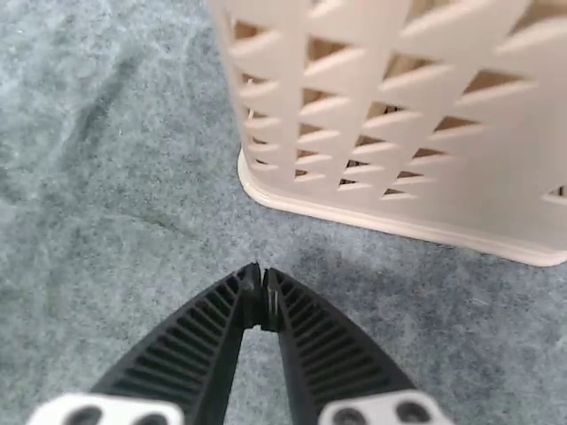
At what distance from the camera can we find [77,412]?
6.9 centimetres

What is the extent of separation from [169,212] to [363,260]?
0.265 feet

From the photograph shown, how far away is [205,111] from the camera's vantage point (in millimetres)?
178

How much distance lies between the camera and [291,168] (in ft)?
0.439

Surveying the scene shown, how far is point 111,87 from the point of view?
0.181 meters

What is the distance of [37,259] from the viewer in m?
0.157

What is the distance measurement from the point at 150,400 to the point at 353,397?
3.9 centimetres

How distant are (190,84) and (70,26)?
66 millimetres

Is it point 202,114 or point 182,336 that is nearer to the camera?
point 182,336

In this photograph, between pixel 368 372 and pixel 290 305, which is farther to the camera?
pixel 290 305

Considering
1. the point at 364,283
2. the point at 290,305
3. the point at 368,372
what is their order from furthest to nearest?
the point at 364,283 > the point at 290,305 > the point at 368,372

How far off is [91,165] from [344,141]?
115 millimetres

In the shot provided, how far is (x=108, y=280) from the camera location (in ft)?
0.510

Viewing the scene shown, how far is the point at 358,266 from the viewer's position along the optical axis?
0.520 ft

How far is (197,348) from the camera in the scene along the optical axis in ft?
0.301

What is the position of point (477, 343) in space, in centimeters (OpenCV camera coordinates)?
(7.4, 5.0, 15.1)

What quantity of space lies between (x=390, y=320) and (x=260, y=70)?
10.8 centimetres

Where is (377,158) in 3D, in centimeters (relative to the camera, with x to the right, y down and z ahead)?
(2.7, -1.4, 11.1)

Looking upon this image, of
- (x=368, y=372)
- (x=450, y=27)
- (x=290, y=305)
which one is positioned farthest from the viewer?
(x=290, y=305)

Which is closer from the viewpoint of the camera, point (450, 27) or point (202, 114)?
point (450, 27)

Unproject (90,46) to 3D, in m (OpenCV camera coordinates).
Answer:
(-0.087, -0.075, 0.187)

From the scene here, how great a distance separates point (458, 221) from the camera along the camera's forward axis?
14.2 centimetres

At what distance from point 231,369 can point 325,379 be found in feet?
0.093
